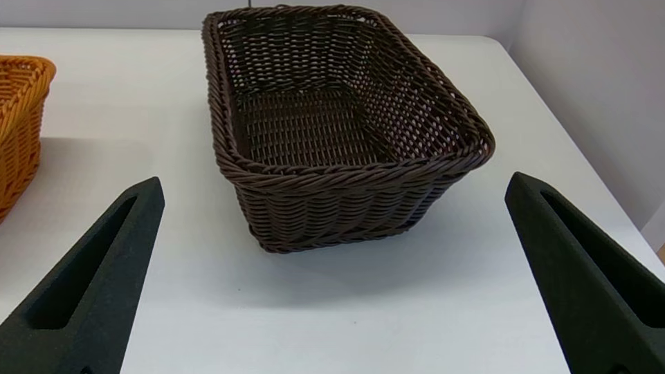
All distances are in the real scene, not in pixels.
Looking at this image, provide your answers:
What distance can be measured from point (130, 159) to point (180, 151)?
5.3cm

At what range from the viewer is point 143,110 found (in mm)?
537

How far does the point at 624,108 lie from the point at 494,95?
150 millimetres

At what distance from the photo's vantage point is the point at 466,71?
0.681m

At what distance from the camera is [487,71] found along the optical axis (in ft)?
2.251

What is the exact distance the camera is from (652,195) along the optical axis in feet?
1.587

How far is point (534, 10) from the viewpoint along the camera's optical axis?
73.0 centimetres

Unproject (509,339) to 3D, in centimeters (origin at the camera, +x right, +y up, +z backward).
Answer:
(12.8, -11.1, -33.0)

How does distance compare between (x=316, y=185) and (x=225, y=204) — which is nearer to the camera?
(x=316, y=185)

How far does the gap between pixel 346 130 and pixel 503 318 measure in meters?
0.261

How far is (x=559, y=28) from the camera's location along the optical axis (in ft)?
2.165

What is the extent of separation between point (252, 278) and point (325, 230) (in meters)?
0.070

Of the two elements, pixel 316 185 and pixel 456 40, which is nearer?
pixel 316 185

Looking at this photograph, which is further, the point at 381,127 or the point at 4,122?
the point at 381,127

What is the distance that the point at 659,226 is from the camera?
0.491 meters

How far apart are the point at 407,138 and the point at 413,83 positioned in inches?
2.15

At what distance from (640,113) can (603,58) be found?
9.9cm

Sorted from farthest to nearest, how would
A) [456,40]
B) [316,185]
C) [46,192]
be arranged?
[456,40]
[46,192]
[316,185]

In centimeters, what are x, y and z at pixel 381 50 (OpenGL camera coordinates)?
(5.4, 15.2, -51.5)

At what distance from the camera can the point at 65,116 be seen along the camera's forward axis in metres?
0.518

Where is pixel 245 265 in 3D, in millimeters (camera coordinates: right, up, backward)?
(-72, -65, -362)

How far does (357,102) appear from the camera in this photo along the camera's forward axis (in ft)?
1.812

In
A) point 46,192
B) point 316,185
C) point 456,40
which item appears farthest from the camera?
point 456,40
